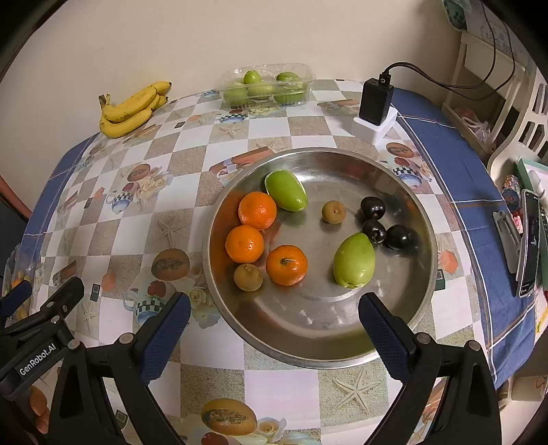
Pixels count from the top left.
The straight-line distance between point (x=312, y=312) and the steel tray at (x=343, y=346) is 4.5 cm.
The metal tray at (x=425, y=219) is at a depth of 18.2 cm.
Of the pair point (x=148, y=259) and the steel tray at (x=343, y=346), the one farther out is point (x=148, y=259).
